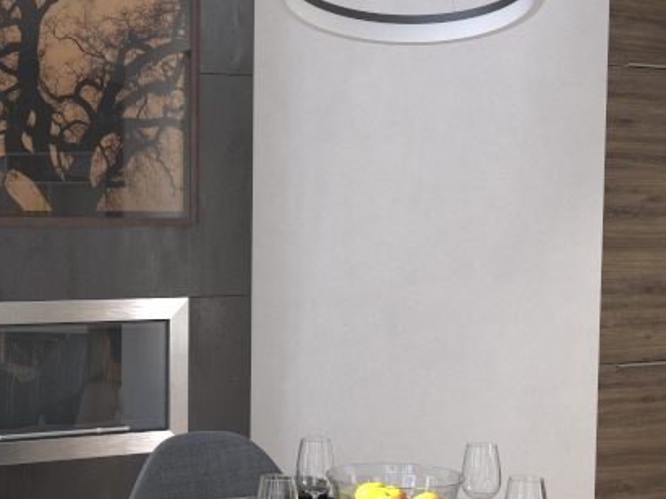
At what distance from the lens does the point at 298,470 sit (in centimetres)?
309

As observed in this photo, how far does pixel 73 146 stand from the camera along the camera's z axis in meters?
4.47

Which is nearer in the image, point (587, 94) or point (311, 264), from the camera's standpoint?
point (311, 264)

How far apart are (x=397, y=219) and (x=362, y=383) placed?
0.64 meters

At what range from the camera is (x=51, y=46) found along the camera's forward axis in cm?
441

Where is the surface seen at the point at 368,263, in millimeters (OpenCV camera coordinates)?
(132, 54, 5529)

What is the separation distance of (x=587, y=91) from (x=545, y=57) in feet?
0.87

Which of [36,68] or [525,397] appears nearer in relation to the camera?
[36,68]

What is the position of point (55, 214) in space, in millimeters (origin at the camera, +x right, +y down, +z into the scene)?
(-863, -111, 4435)

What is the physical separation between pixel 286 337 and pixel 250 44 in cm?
113

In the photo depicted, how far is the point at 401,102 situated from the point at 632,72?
3.96ft

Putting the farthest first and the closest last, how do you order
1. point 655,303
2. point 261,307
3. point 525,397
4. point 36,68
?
point 655,303 > point 525,397 > point 261,307 > point 36,68

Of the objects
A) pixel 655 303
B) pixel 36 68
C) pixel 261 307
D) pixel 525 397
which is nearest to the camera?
pixel 36 68

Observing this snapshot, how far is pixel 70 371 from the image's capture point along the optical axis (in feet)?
14.8

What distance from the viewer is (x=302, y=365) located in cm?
537

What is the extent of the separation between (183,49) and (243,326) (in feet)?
3.09

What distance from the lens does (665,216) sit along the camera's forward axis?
6.40 m

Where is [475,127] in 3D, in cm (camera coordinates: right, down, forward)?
(55, -48, 580)

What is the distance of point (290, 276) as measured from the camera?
5333 millimetres

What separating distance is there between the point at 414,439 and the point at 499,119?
132cm

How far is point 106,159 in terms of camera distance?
14.9ft

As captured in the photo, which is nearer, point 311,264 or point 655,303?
point 311,264

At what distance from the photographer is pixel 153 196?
463cm
